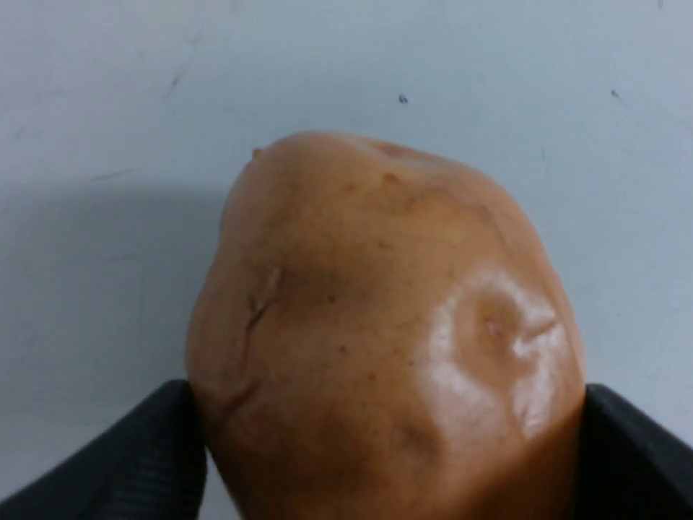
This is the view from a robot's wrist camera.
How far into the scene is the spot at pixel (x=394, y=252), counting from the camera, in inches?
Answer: approx. 3.5 inches
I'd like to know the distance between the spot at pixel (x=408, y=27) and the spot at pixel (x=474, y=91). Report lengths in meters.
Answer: approx. 0.023 meters
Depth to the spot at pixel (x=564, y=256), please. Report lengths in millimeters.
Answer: approx. 154 millimeters
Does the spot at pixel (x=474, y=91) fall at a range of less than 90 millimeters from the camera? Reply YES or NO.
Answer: NO
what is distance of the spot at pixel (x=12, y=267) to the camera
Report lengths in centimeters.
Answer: approx. 14.6 centimeters
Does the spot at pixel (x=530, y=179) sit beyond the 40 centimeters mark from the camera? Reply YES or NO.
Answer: NO
